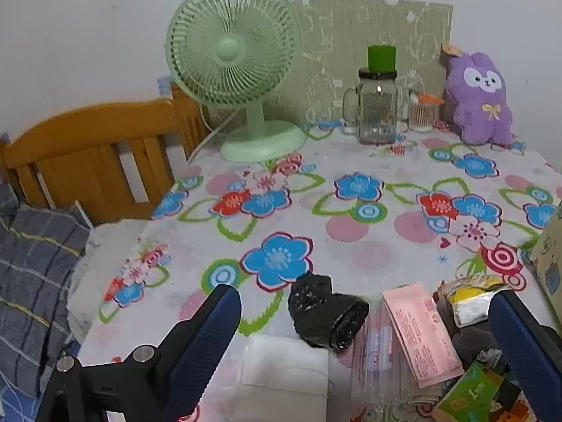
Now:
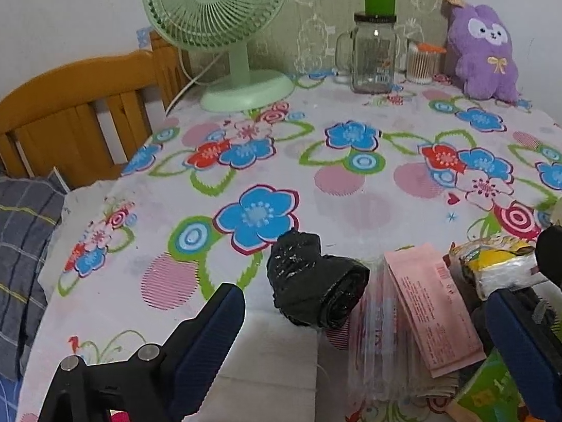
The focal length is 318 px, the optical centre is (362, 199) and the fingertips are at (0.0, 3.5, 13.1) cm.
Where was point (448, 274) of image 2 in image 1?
[434, 307]
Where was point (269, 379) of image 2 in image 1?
[290, 387]
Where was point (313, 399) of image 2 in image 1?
[325, 403]
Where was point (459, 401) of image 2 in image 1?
[441, 407]
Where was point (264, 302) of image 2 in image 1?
[286, 330]
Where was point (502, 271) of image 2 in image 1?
[474, 304]
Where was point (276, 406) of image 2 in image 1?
[295, 408]
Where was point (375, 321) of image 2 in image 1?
[374, 344]
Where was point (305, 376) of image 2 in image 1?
[318, 385]
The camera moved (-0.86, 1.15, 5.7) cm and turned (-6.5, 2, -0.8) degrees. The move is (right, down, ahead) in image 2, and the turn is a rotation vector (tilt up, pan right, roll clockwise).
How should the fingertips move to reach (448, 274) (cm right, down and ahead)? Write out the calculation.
Match in image 1: (434, 307)
Lens distortion: small
Corrected for the turn = (434, 307) rotated by (6.5, -2, 0.8) degrees = (419, 268)
Parallax in x = 419 - 448 = -29 px
Pixels from centre = 419 - 362 = 57 px
Depth = (focal length * move right - pixels from centre * move ahead) / parallax = (318 * (-0.86) - 57 * 5.7) / (-29) = (-273.48 - 324.9) / (-29) = -598.38 / (-29) = 20.6 cm
Right of the camera ~ 5.8 cm
Down from the camera ~ 5.1 cm
Offset = (right, down, depth) - fingertips = (5.8, 5.1, 20.6) - (0.0, 3.5, 13.1) = (5.8, 1.6, 7.5) cm
Between the fingers? no
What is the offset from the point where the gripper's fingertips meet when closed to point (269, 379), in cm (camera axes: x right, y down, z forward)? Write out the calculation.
Match in image 1: (290, 387)
Lens distortion: too large to triangulate
Depth by eye ~ 16.7 cm
Right of the camera ~ -5.8 cm
Down from the camera ~ 11.1 cm
Offset = (right, down, depth) - fingertips = (-5.8, 11.1, 16.7) - (0.0, 3.5, 13.1) = (-5.8, 7.6, 3.6) cm
Between the fingers? no
